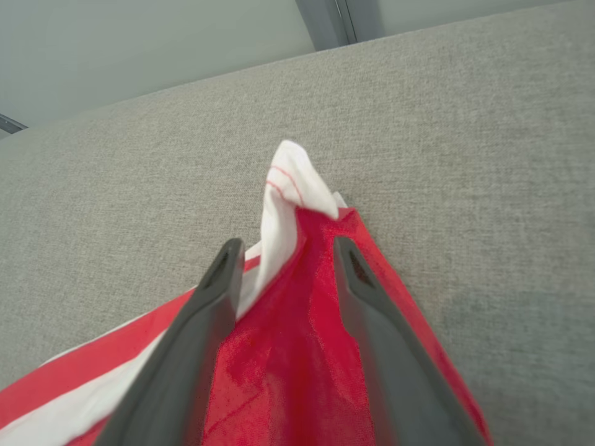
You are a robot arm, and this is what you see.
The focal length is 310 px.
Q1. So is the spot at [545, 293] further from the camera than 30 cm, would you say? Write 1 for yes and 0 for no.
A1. 0

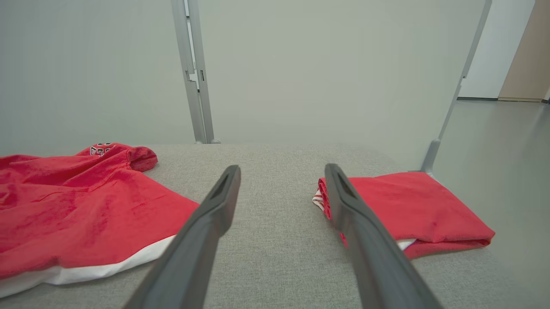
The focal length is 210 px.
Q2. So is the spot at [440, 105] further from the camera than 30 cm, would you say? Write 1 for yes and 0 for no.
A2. 1

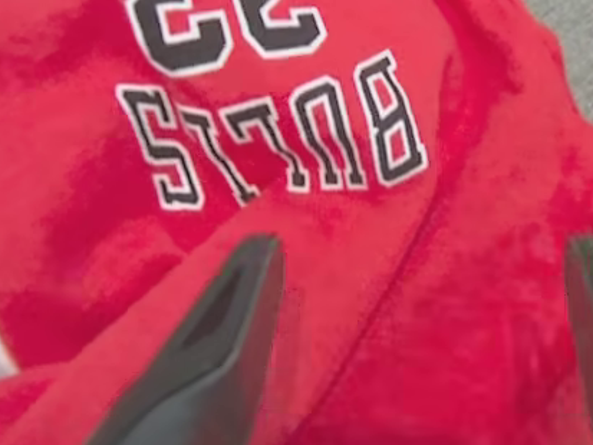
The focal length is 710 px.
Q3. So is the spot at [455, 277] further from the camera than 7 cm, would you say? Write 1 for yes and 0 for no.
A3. 1

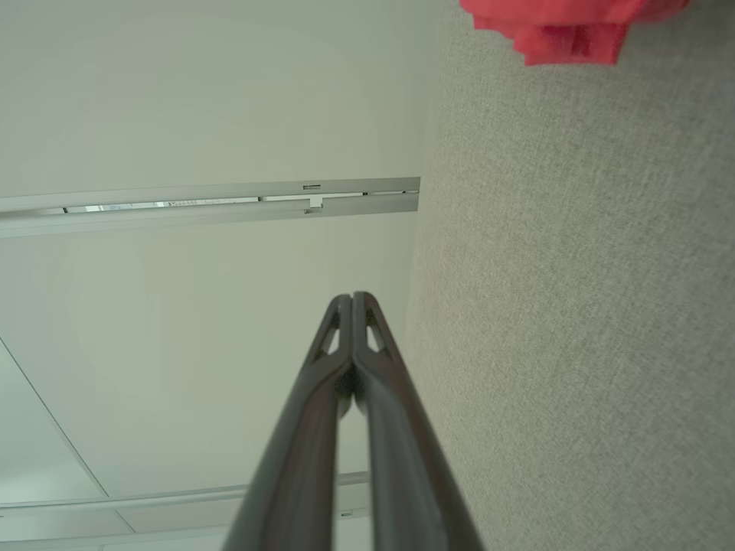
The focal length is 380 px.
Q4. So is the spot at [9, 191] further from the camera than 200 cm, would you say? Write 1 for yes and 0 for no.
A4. 0

